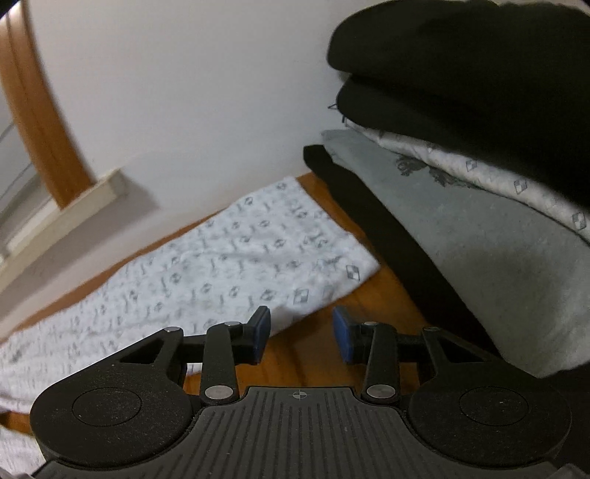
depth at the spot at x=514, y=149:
11.6 centimetres.
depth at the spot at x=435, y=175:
19.3 centimetres.
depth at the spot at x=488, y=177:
14.7 centimetres.
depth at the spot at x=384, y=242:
19.5 centimetres.
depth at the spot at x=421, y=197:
18.4 centimetres.
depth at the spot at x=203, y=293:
21.7 centimetres.
